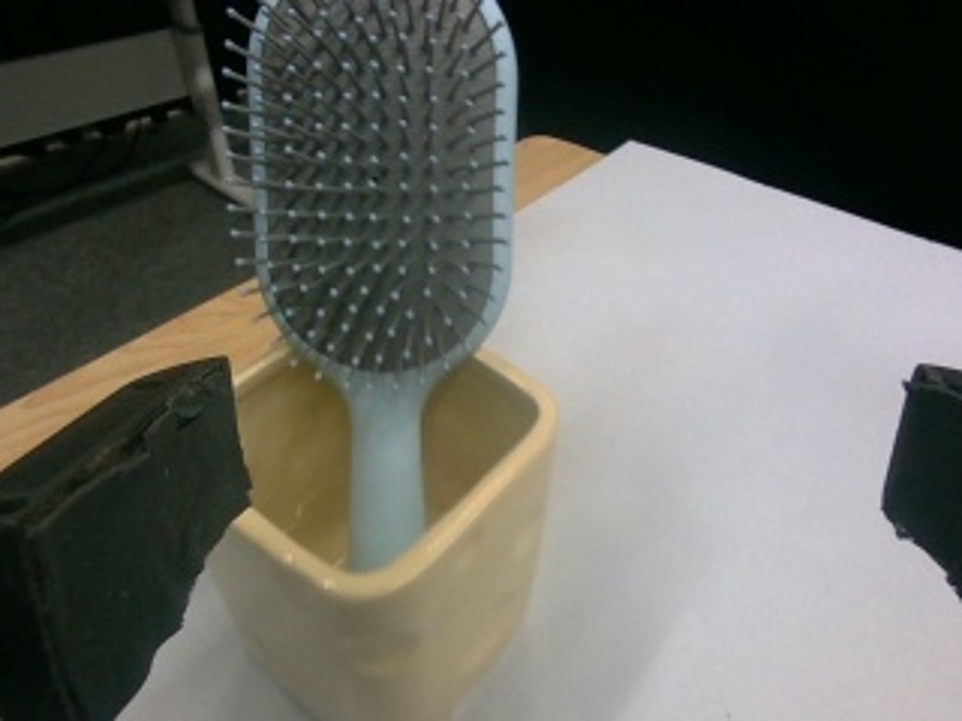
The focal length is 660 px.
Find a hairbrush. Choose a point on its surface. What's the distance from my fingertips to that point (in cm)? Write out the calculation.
Where the fingertips would meet: at (560, 372), depth ≈ 11.2 cm
Hairbrush: at (380, 79), depth ≈ 15.5 cm
Ahead = object depth − fingertip depth = 15.5 − 11.2 = 4.3 cm
Right of the fingertips ≈ -3.9 cm
Down from the fingertips ≈ -6.9 cm
Straight-line distance = √(ahead² + right² + down²) = √(4.3² + (-3.9)² + (-6.9)²) = 9.0 cm
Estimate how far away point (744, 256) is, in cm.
44.6
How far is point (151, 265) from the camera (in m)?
1.459
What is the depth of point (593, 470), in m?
0.304
